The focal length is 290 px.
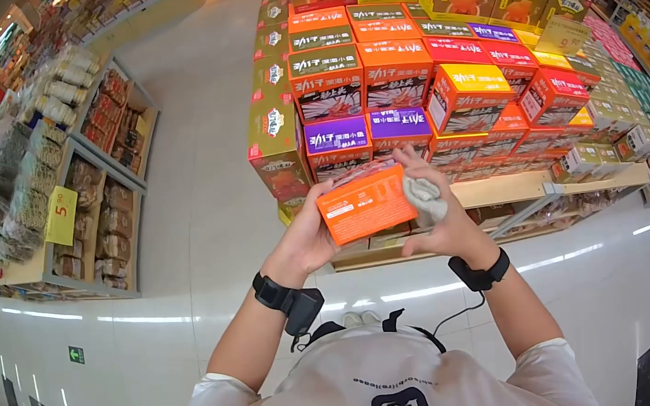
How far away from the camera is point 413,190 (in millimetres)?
325

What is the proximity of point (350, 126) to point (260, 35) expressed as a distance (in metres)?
0.34

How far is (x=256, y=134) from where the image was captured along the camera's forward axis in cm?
47.1

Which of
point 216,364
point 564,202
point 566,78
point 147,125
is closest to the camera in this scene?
point 216,364

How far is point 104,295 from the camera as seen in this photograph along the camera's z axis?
135.4 centimetres

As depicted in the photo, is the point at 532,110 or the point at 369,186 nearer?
the point at 369,186

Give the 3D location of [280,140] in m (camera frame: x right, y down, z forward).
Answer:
(-0.073, -0.102, 0.453)

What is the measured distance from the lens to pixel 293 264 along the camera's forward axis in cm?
37.4

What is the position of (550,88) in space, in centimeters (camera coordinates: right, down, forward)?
(42.6, -23.9, 38.8)

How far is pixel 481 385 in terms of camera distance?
21.7 centimetres

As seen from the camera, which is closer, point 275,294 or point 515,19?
point 275,294

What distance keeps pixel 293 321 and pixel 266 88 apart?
414 millimetres

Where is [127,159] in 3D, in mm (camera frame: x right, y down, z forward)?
(-1466, -354, 1728)

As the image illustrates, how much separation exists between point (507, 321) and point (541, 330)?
0.217ft

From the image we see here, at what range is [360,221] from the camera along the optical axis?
0.37m

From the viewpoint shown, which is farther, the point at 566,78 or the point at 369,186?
the point at 566,78

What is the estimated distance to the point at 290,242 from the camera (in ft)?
1.22

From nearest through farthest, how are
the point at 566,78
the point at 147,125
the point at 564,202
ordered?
the point at 566,78 → the point at 564,202 → the point at 147,125

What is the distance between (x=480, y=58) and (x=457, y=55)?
45 millimetres

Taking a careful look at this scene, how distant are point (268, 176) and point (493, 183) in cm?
60.7

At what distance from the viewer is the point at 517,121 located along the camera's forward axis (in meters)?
0.51

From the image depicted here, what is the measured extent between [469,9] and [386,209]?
47.2cm

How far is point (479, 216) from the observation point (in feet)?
3.01
